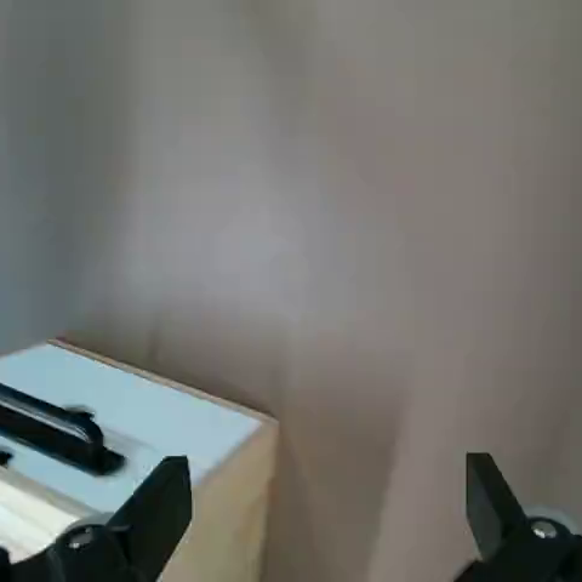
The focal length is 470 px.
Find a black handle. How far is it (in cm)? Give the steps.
Position in the image: (63, 435)
Edges: (34, 447), (52, 405)
Span in pixels = sqrt((52 - 34)^2 + (447 - 405)^2) = 46 px
Actual span ≈ 3.9 cm
Distance from the camera = focal length * actual span / span in pixels = 470 * 3.9 / 46 = 39.8 cm
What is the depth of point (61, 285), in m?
0.615
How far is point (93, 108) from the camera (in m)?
0.537
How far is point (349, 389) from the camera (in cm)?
49.4
